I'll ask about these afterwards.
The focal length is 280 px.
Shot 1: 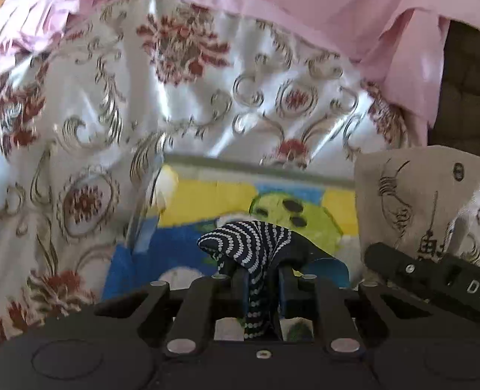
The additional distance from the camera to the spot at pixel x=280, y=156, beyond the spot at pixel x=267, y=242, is 214 mm.
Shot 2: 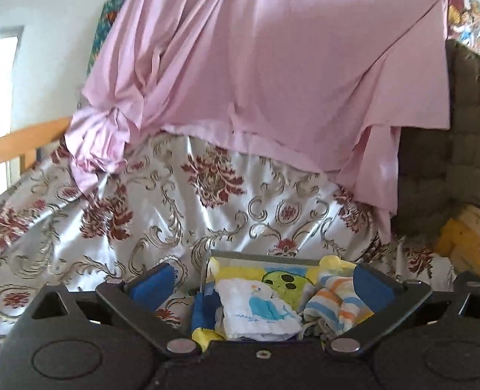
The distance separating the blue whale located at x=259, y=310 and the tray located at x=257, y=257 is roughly 189 mm.
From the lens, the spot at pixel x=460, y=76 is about 585 mm away.
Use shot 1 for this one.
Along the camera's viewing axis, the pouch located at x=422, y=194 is 163 mm out.
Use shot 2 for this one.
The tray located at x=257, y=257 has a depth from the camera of 545 mm.
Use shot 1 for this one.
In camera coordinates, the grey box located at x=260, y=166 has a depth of 331 mm.
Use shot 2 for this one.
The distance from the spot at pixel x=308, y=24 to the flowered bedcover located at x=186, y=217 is 850 mm.
